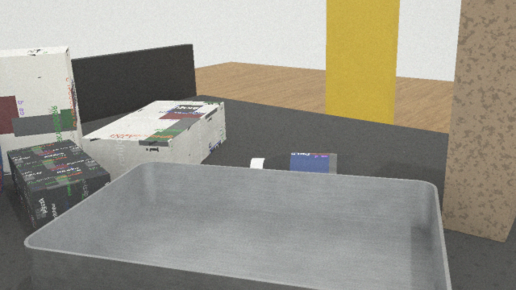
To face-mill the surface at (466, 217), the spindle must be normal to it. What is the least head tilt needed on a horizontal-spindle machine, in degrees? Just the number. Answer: 0
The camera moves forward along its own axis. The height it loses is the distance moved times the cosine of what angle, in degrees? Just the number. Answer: 72
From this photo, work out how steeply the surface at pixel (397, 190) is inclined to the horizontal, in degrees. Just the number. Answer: 90
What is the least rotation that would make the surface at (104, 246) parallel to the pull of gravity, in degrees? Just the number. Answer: 90
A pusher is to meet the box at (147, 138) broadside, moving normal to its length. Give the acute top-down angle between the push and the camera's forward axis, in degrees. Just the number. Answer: 76
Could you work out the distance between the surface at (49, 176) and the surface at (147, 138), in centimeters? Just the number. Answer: 11.3
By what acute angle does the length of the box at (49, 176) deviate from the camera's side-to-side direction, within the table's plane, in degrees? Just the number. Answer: 55
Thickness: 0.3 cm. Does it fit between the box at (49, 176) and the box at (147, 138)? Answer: Yes
